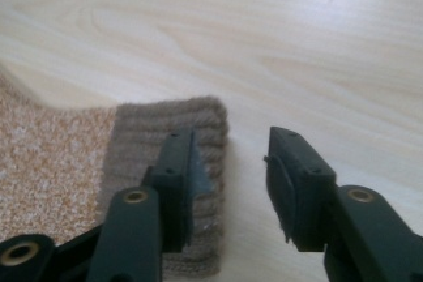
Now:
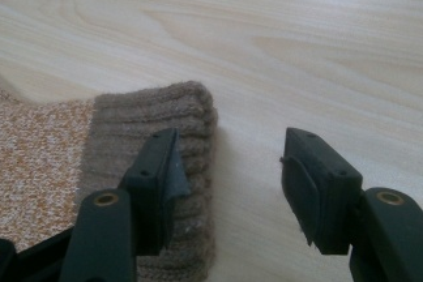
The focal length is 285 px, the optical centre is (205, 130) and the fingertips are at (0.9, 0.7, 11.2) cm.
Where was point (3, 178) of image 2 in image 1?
[28, 177]
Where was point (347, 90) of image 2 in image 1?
[344, 108]
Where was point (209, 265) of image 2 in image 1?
[222, 260]
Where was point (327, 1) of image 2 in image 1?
[326, 27]
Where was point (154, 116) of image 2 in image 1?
[175, 126]
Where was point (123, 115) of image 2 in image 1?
[145, 124]
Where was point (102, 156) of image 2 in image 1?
[124, 160]
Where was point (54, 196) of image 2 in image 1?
[77, 195]
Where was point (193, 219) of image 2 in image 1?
[210, 218]
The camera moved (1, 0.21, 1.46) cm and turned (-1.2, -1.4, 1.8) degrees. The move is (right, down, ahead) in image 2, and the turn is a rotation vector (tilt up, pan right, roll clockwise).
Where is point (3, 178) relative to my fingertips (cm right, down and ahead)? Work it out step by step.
In image 1: (28, 177)
Lens distortion: small
With the camera's turn undone = (28, 177) rotated by (1.2, 1.4, -1.8) degrees = (40, 176)
Shift in x = 40 − 3 = 37 px
Pixels from centre = 40 − 205 = -165 px
Depth = (focal length × move right − pixels from centre × move ahead) ÷ shift = (285 × 1 − (-165) × 1.46) ÷ 37 = (285 − (-240.9)) ÷ 37 = 525.9 ÷ 37 = 14.2 cm
Right of the camera = (x − centre x) × depth ÷ focal length = (3 − 205) × 14.2 ÷ 285 = -10.1 cm
Down from the camera = (y − centre y) × depth ÷ focal length = (178 − 130) × 14.2 ÷ 285 = 2.4 cm
From the fingertips = (right, down, depth) − fingertips = (-10.1, 2.4, 14.2) − (0.9, 0.7, 11.2) = (-11.0, 1.7, 3.0) cm
Would the fingertips close on that exact spot? no
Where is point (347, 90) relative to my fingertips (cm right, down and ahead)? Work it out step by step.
In image 1: (344, 108)
Lens distortion: small
With the camera's turn undone = (344, 108) rotated by (1.2, 1.4, -1.8) degrees = (352, 97)
Shift in y = 97 − 90 = 7 px, too small to triangulate
Estimated depth ≈ 15.4 cm
Right of the camera = (x − centre x) × depth ÷ focal length = (347 − 205) × 15.4 ÷ 285 = 7.7 cm
Down from the camera = (y − centre y) × depth ÷ focal length = (90 − 130) × 15.4 ÷ 285 = -2.2 cm
From the fingertips = (right, down, depth) − fingertips = (7.7, -2.2, 15.4) − (0.9, 0.7, 11.2) = (6.8, -2.9, 4.2) cm
Would the fingertips close on that exact spot? no
